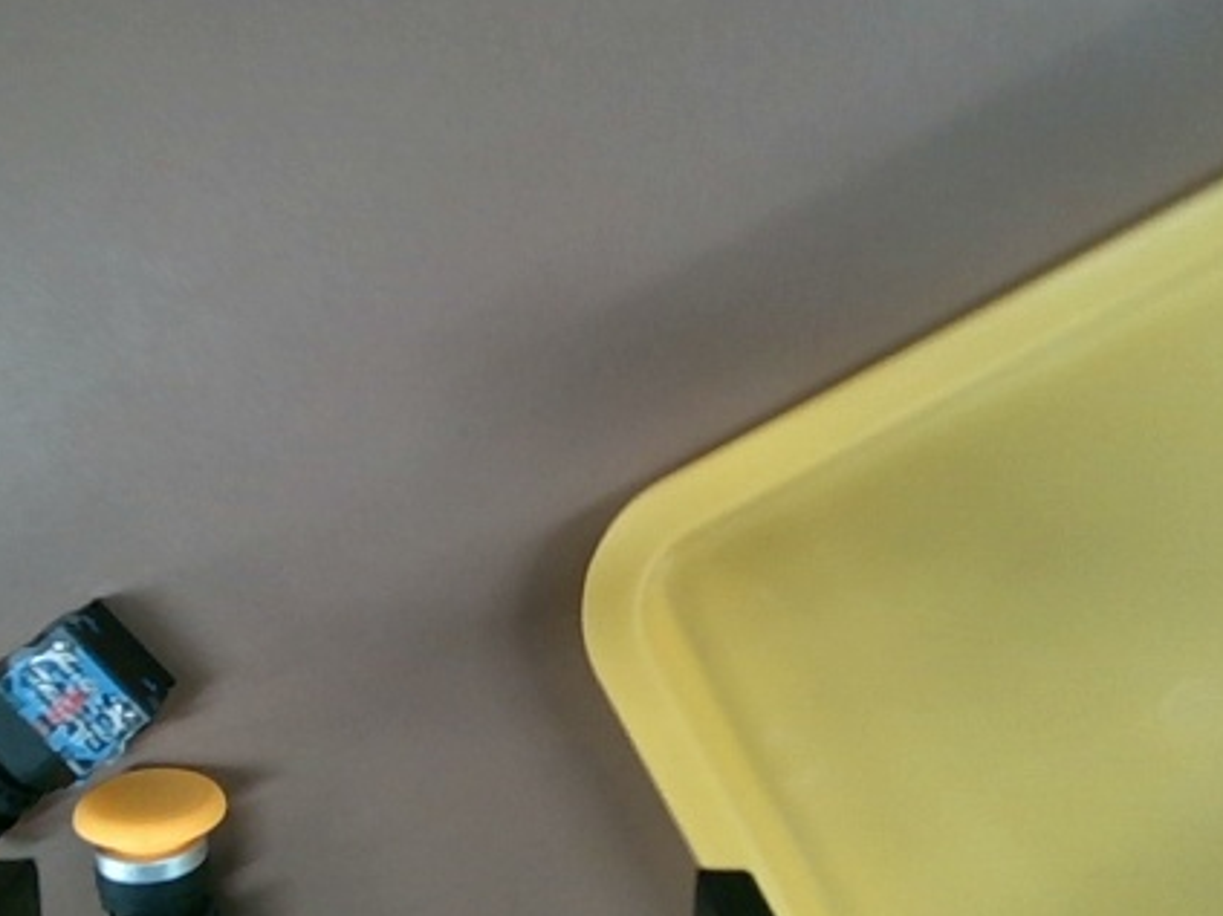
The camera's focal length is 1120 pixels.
Along whichever side is longest, how long is the yellow-capped button at x=151, y=813, in meters? Just the number. 0.038
What's the distance to the yellow-capped button at x=151, y=813 from the camera position, in meters? Just the number. 0.289
Straight-line distance, the yellow-capped button at x=151, y=813 to the yellow tray at x=981, y=654, in meters? Just the number. 0.225
